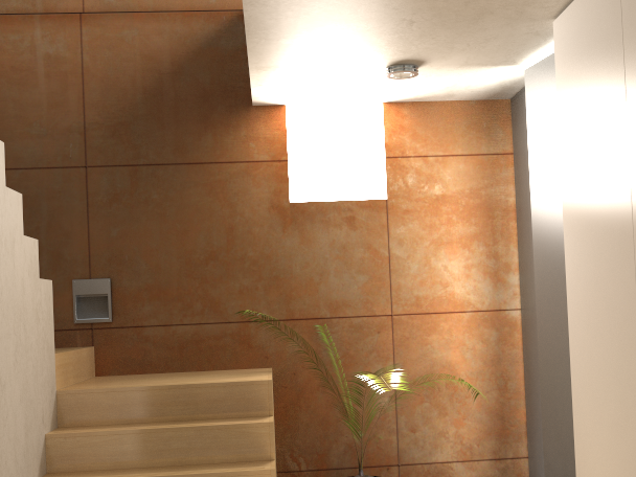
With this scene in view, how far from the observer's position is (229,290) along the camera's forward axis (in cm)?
563

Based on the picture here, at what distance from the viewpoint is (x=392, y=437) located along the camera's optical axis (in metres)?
5.60

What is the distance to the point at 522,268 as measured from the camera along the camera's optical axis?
563cm

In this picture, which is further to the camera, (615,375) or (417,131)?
(417,131)

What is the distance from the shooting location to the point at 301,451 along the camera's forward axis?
5.57 m

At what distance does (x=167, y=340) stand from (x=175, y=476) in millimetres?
1611

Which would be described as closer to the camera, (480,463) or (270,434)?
(270,434)

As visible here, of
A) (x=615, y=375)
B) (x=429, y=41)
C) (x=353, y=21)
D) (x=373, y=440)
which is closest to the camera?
(x=615, y=375)

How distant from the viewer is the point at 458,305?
5.68m

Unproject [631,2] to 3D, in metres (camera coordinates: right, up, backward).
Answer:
(1.11, 0.84, -3.29)

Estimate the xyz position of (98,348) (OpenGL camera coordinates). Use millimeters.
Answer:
(-1306, -660, -5561)

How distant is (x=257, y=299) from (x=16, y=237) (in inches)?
75.4

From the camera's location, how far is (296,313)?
563 centimetres

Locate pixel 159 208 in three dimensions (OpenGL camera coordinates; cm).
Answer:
(-95, 18, -564)

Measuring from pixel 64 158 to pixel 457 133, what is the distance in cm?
239

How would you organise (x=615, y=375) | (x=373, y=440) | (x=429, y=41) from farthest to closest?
(x=373, y=440)
(x=429, y=41)
(x=615, y=375)

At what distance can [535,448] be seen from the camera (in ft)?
17.9

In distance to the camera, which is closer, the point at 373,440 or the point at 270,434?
the point at 270,434

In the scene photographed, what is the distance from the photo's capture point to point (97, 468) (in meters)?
4.29

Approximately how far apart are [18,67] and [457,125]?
268 centimetres

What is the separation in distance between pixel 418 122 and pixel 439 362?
4.87ft

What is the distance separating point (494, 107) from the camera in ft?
19.0

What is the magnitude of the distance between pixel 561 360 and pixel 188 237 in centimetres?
233
